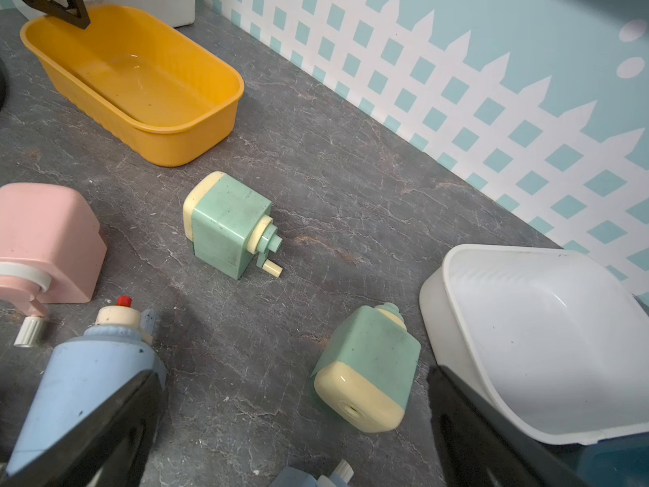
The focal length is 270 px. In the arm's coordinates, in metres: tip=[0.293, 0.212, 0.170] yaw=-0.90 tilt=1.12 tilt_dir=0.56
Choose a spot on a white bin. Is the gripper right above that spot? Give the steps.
White bin: at (538, 328)
Going straight down, the gripper lands at: (247, 428)
Gap right in the picture ≈ 0.348 m
Gap up in the picture ≈ 0.102 m
Picture right, in the arm's axes = (cos(yaw), sin(yaw)) = (cos(-0.90), sin(-0.90)) = (0.622, -0.783)
Picture up, in the arm's axes = (-sin(yaw), cos(yaw)) = (0.783, 0.622)
Move = gap right * picture right + gap up * picture up = 0.348 * (0.622, -0.783) + 0.102 * (0.783, 0.622) = (0.296, -0.209) m
Goal = tip + move = (0.293, 0.212) + (0.296, -0.209) = (0.589, 0.003) m
Length of the move = sqrt(0.296^2 + (-0.209)^2) = 0.362 m
Lined up (within 0.02 m)? 0.362 >= 0.02, so no
